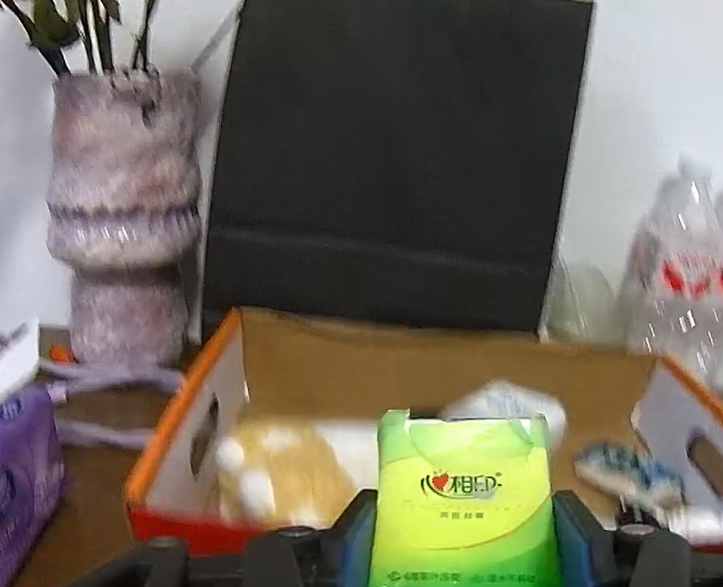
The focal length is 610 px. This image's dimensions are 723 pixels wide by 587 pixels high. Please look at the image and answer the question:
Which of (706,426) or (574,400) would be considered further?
(574,400)

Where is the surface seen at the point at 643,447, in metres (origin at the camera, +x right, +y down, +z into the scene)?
(0.216, 0.118, 0.421)

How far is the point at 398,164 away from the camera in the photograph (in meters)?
0.417

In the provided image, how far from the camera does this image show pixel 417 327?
439 mm

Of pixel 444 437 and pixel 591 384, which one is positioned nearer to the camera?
pixel 444 437

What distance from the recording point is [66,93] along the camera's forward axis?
40.1cm

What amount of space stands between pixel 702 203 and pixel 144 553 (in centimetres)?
52.1

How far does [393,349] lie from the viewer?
432 millimetres

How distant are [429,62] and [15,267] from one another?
1.537 ft

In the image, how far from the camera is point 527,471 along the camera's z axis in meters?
0.143

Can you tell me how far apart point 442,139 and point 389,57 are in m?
0.070

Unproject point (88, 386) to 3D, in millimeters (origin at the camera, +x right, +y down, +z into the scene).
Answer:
(-216, 66, 438)

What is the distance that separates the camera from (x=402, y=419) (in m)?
0.160

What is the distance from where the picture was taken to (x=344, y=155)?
419 mm

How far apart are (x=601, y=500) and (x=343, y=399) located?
0.198 m

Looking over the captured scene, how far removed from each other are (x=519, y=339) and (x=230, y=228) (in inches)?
8.83

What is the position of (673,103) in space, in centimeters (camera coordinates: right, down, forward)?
(27.6, -18.2, 48.4)

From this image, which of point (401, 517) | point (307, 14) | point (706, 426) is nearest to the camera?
point (401, 517)

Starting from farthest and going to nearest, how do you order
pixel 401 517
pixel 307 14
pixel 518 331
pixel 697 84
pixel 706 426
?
pixel 697 84
pixel 518 331
pixel 307 14
pixel 706 426
pixel 401 517

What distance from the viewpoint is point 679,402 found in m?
0.388

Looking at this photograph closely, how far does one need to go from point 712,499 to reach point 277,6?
444mm

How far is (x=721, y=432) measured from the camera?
0.331 metres

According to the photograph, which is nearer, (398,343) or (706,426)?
(706,426)
